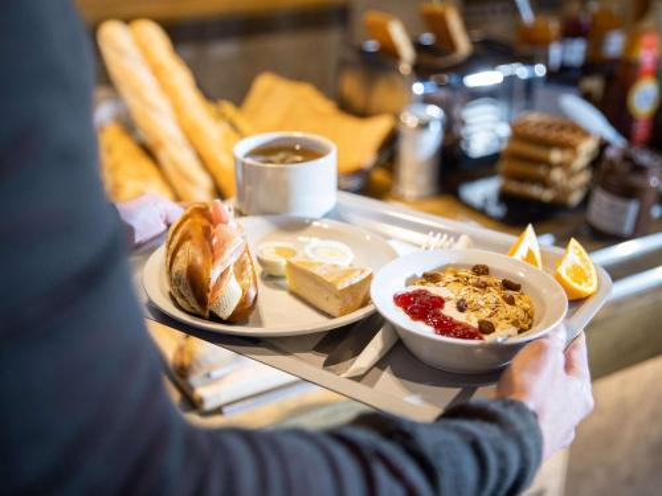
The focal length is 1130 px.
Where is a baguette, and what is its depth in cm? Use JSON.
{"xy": [152, 113], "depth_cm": 162.6}
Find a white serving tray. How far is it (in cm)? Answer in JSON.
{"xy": [399, 367], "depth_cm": 93.0}
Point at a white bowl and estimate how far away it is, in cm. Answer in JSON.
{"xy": [460, 347], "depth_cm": 89.0}
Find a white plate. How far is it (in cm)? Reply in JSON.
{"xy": [273, 290], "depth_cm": 104.2}
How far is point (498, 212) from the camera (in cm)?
160.7
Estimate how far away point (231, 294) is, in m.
0.957
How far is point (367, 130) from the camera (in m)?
1.699
